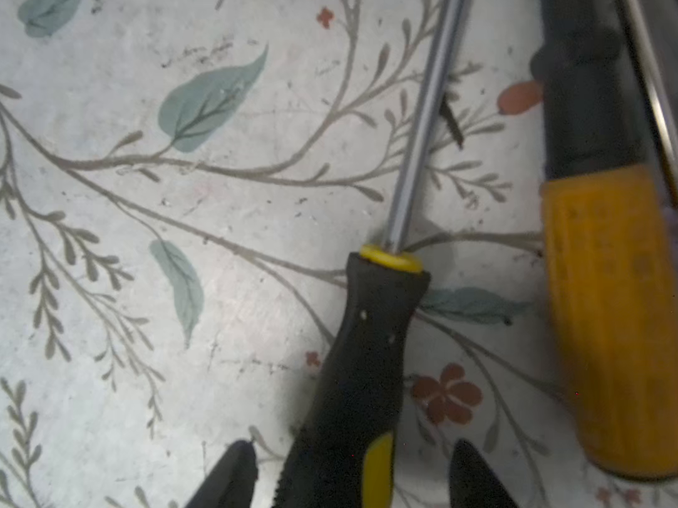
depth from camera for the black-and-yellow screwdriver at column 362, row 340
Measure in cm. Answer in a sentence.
The black-and-yellow screwdriver at column 362, row 340 lies at roughly 8.9 centimetres from the camera.
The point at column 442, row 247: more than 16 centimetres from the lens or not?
no
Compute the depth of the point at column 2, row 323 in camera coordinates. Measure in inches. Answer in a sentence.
The point at column 2, row 323 has a depth from the camera of 4.8 inches.
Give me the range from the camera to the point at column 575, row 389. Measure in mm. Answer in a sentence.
The depth of the point at column 575, row 389 is 83 millimetres.
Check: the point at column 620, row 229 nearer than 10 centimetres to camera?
yes
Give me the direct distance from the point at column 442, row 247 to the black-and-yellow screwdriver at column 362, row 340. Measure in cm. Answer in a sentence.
A string stretched from the point at column 442, row 247 to the black-and-yellow screwdriver at column 362, row 340 would measure 2.8 centimetres.
